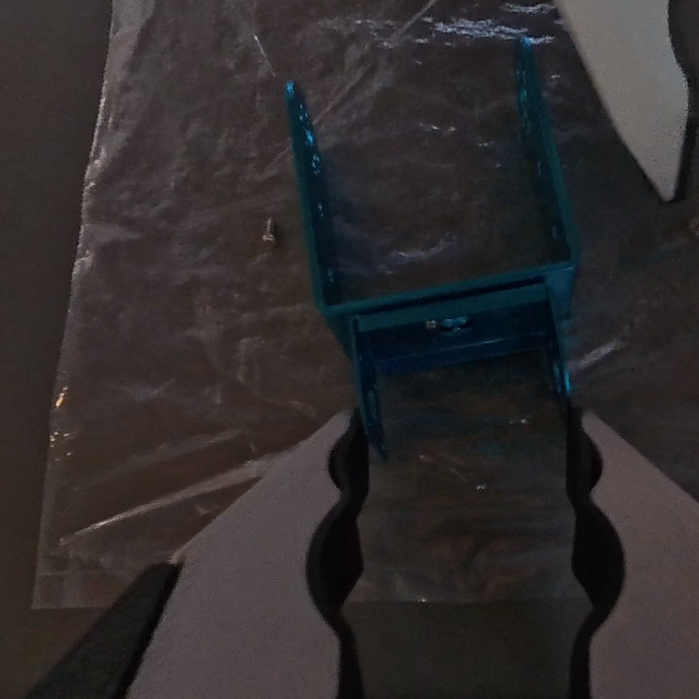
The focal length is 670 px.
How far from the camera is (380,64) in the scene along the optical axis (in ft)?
0.650

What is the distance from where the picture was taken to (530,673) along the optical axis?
0.130 m

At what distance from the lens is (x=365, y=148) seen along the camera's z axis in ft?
0.621

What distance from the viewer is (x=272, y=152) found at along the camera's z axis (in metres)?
0.195

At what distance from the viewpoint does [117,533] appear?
0.540 ft
